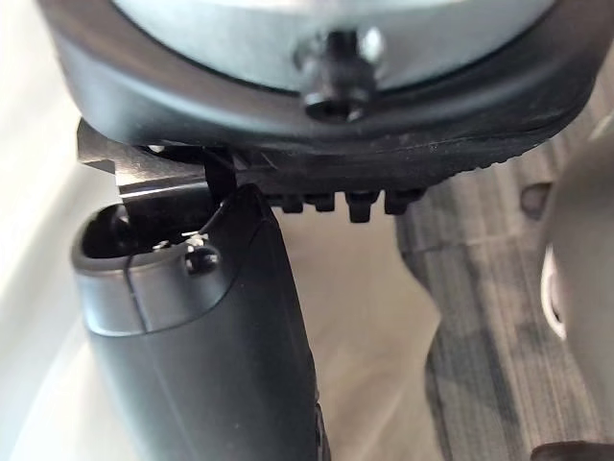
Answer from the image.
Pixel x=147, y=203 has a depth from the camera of 6.4 centimeters.
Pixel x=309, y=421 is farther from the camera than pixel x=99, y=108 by 3.3 centimeters.
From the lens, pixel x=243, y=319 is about 6.2 centimeters away.
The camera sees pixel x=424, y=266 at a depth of 60.4 centimeters.
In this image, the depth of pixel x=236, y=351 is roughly 6.2 centimeters.
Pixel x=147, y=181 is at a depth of 6.3 centimeters.
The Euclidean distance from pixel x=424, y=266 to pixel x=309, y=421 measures 56.7 centimeters.
